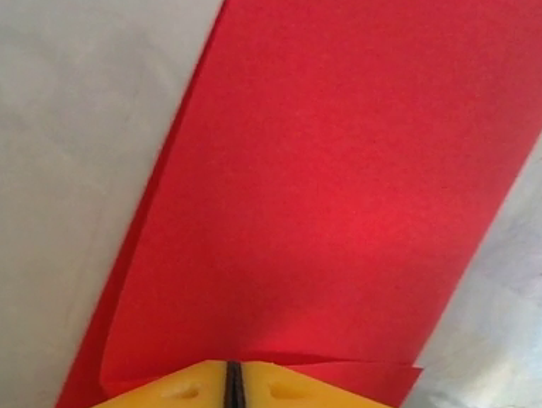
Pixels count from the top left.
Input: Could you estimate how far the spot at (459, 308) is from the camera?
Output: It's about 15.3 cm away.
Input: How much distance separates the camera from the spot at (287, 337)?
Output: 10.2 cm.
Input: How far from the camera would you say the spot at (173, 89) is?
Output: It's roughly 6.8 cm from the lens.
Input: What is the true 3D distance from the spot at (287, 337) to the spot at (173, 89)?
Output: The distance is about 5.3 cm.
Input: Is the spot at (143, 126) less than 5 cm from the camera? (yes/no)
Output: no
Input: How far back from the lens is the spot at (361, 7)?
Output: The camera is 8.1 cm from the spot at (361, 7).
